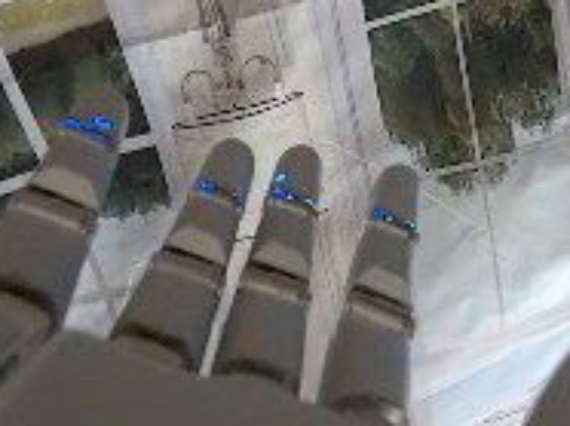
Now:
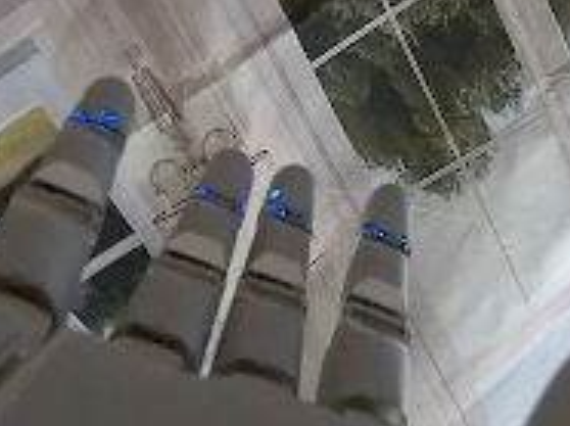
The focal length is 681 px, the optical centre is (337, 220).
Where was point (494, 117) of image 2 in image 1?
[522, 132]
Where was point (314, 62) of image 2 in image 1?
[369, 23]
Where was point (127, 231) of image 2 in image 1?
[144, 129]
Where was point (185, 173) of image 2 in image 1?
[217, 88]
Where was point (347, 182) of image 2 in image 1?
[367, 148]
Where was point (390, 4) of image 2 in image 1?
out of view
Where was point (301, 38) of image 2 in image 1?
out of view
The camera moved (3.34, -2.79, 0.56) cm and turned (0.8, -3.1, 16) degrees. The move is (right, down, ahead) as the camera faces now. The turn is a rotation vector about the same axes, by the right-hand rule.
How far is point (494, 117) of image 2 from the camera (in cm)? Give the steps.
Match in image 1: (522, 132)
Lens distortion: small, but non-square pixels can throw off triangulation
Depth by eye ≈ 57.4 cm
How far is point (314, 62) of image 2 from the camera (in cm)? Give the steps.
Match in image 1: (369, 23)
Lens distortion: small, but non-square pixels can throw off triangulation
Depth by eye ≈ 54.1 cm
